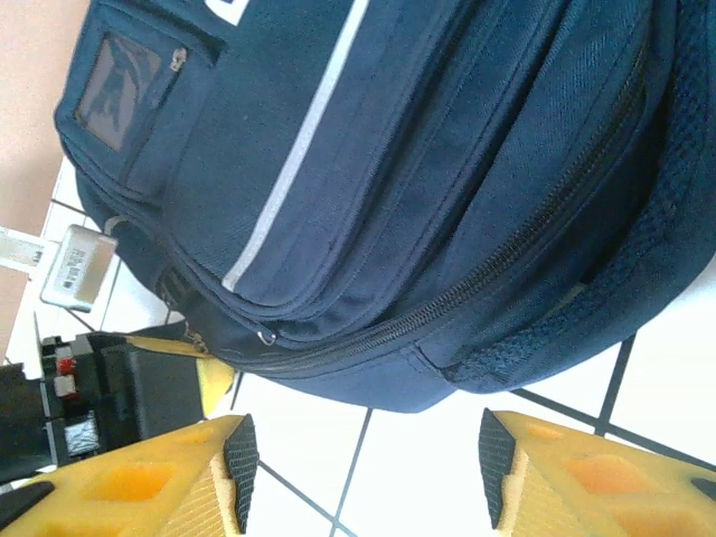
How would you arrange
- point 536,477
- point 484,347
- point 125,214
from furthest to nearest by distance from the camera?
point 125,214 → point 484,347 → point 536,477

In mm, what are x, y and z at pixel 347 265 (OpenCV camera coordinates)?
(-4, -3, 188)

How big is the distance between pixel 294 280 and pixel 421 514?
0.405 ft

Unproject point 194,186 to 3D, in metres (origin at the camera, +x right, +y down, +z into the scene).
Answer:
(-0.098, -0.052, 0.264)

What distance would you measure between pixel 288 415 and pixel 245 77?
0.20 m

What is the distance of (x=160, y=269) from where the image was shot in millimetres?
304

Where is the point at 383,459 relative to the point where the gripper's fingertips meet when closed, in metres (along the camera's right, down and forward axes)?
(0.011, 0.058, 0.127)

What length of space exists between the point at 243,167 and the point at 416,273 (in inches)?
4.78

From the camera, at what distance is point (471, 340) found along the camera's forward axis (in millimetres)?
170

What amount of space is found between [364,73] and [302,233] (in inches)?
2.96

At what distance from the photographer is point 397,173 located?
0.584ft

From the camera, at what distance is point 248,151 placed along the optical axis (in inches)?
9.43

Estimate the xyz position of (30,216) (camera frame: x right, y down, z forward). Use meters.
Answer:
(-0.406, -0.071, 0.544)

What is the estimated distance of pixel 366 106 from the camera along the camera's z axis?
189 mm

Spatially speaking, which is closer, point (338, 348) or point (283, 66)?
point (338, 348)

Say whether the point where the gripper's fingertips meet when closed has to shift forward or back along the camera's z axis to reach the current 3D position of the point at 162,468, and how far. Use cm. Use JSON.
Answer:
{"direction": "back", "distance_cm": 2.3}

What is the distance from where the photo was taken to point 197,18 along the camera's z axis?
295mm

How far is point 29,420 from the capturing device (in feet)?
0.68

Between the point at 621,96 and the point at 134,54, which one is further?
the point at 134,54

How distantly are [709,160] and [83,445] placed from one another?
0.28 meters

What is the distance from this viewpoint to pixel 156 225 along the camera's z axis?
11.52 inches

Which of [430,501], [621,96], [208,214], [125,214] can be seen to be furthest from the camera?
[125,214]

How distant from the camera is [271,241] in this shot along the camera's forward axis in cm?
21.5

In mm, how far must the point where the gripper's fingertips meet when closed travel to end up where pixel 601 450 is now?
44

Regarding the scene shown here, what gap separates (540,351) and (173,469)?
0.422ft

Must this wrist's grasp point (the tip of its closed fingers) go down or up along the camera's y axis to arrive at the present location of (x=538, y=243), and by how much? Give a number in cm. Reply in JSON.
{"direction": "up", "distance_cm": 4.5}

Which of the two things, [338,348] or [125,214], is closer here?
[338,348]
